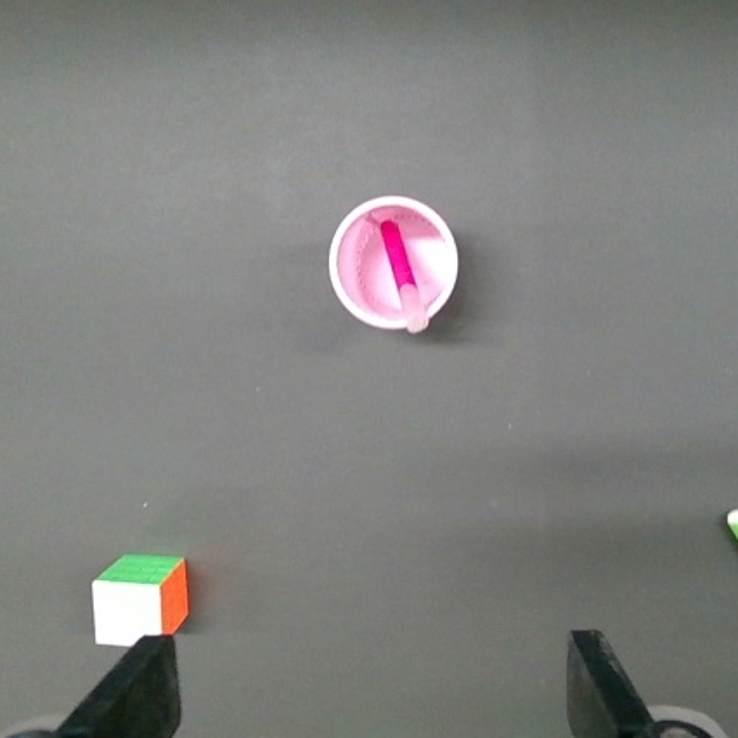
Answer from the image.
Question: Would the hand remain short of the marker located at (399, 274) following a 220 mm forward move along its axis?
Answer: yes

